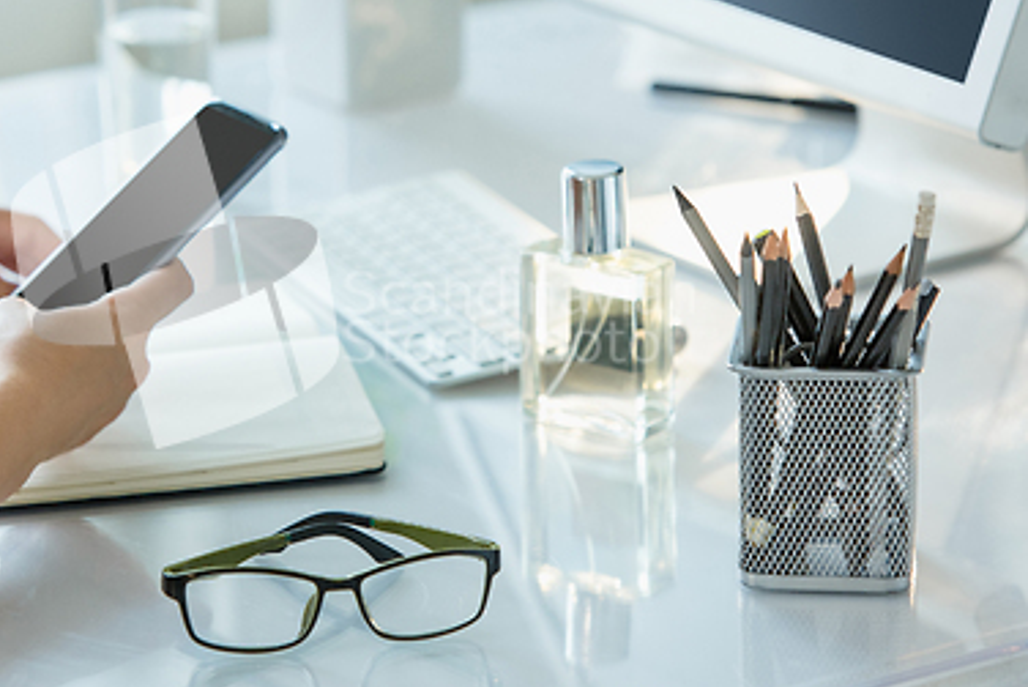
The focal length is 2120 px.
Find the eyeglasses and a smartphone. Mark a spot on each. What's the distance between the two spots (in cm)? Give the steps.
Eyeglasses: pixel (299, 595), depth ≈ 82.3 cm
Smartphone: pixel (157, 209), depth ≈ 94.9 cm
Gap across the image ≈ 16.7 cm
Depth gap = 94.9 − 82.3 = 12.6 cm
Distance = √(gap across the image² + depth gap²) = √(16.7² + 12.6²) = 20.9 cm
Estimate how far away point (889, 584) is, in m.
0.813
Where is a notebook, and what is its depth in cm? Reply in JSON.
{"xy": [176, 414], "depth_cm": 91.0}
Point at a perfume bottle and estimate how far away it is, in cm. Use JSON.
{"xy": [597, 316], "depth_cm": 90.9}
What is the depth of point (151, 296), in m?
0.923
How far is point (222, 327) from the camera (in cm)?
96.3
